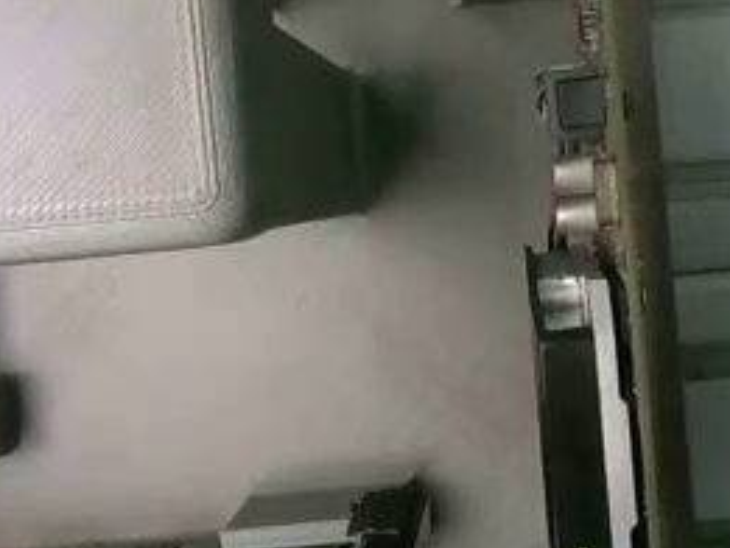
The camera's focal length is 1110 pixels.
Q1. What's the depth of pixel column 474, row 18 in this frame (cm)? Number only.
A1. 23.0

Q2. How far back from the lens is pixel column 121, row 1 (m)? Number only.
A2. 0.097

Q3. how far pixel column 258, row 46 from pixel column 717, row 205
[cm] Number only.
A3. 15.4

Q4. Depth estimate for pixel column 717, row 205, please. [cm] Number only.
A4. 23.2

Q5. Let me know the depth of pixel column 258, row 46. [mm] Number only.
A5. 105

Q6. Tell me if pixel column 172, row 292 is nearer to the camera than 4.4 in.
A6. no

